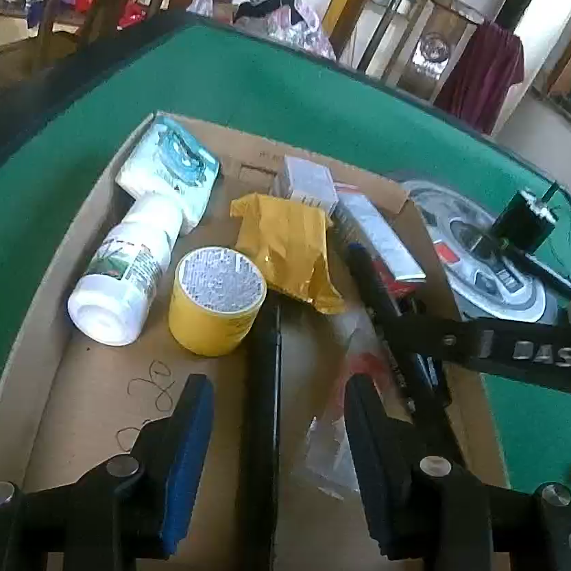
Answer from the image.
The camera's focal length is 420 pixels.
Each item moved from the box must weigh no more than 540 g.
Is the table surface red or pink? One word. Green
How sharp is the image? Slightly soft and grainy
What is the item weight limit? 540 g
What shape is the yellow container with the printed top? It is a short cylinder.
